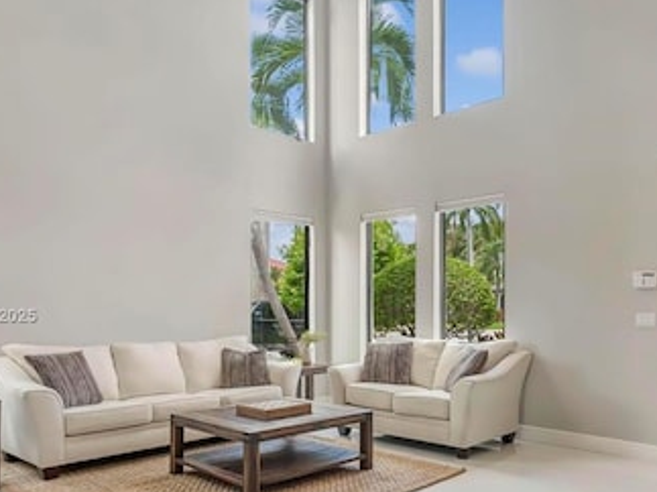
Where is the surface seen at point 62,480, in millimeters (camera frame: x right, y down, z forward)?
(-1747, 1579, 4379)

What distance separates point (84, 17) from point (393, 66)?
9.76 ft

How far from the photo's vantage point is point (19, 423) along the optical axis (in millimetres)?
4612

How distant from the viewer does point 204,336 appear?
6.33 metres

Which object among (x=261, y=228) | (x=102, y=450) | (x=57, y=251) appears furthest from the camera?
(x=261, y=228)

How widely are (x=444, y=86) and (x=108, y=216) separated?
3.39 metres

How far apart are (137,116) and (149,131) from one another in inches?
5.9

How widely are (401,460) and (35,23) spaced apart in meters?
4.48

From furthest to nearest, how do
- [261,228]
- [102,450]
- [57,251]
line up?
[261,228] → [57,251] → [102,450]

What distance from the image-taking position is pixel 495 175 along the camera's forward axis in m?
5.73

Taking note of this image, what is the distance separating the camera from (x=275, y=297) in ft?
23.4

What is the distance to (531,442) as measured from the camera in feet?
16.8

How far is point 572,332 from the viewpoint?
196 inches

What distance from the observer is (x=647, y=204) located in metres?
4.59

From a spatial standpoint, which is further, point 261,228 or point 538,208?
point 261,228

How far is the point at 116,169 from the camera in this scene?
597cm

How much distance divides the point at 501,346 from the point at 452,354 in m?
0.45

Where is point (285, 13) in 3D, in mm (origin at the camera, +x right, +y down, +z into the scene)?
(-421, -2584, 7609)

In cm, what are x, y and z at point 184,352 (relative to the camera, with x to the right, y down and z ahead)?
(-125, 96, 579)

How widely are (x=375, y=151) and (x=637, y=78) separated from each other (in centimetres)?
292

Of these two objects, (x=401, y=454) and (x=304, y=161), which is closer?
(x=401, y=454)

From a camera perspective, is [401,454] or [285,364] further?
[285,364]

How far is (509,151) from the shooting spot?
563 centimetres
